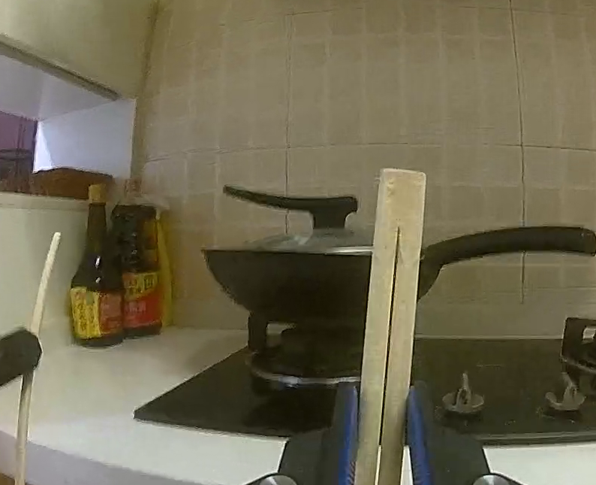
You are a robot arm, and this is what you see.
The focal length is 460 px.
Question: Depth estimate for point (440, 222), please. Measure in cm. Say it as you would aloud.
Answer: Eighty-three centimetres.

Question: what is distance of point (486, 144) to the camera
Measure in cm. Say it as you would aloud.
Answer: Eighty-one centimetres.

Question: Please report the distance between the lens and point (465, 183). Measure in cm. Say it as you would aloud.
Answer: Eighty-two centimetres.

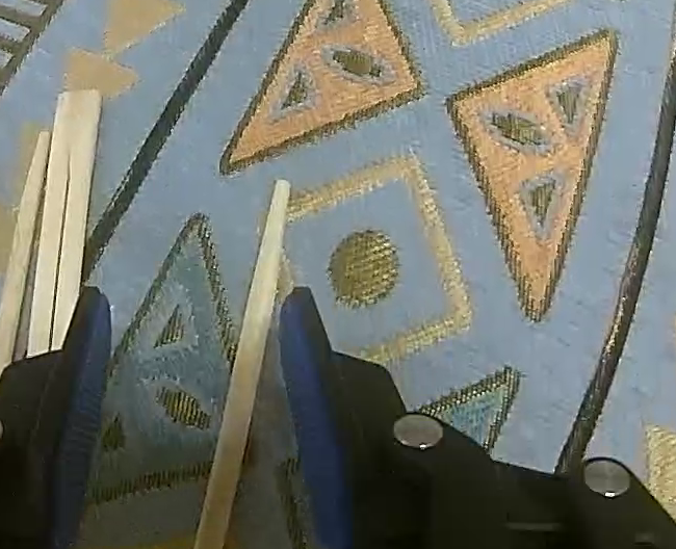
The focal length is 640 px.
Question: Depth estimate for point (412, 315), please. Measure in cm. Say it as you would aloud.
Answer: Fifteen centimetres.

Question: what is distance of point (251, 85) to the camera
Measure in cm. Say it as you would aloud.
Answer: Seventeen centimetres.

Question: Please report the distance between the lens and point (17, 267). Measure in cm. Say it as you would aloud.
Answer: Sixteen centimetres.

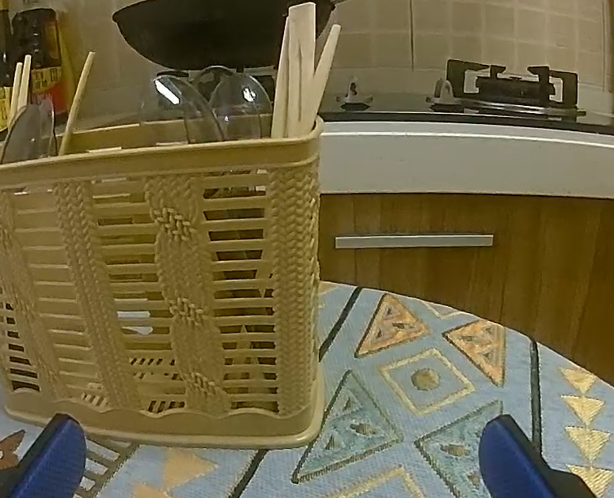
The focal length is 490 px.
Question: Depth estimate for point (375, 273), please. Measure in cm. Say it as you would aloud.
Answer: Forty-four centimetres.

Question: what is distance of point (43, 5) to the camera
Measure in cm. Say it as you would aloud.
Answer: Seventy-nine centimetres.

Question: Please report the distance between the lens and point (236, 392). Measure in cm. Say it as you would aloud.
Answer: Twenty-one centimetres.

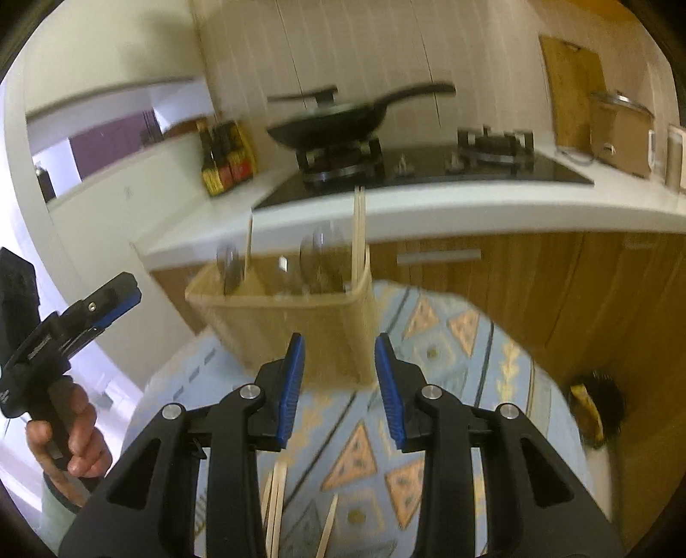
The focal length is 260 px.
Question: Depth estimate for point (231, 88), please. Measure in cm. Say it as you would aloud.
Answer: Seventy-seven centimetres.

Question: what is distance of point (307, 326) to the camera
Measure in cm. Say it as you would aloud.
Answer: Twenty-two centimetres.

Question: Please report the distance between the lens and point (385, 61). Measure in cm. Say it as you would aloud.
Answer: Sixty-five centimetres.

